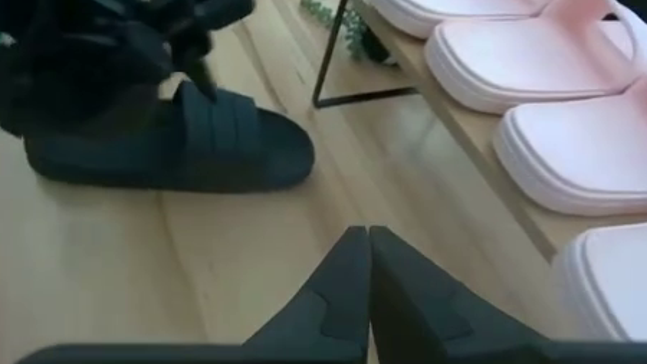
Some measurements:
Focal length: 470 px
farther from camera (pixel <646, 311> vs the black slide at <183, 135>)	The black slide at <183, 135>
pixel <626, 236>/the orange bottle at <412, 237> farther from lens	No orange bottle in this image
